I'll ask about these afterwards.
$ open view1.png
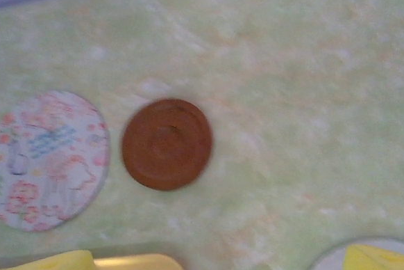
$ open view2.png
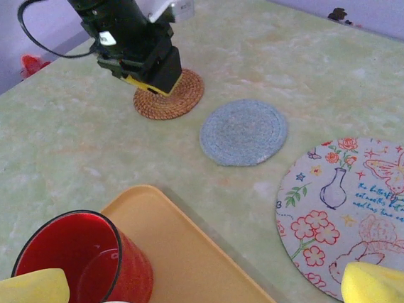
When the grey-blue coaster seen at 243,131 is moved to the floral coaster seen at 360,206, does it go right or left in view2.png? Right.
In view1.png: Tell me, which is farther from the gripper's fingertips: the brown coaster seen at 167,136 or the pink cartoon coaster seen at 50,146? The pink cartoon coaster.
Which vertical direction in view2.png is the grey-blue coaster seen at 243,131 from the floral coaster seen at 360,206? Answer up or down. Up.
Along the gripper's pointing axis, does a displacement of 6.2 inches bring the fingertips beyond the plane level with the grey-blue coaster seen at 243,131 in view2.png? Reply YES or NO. NO.
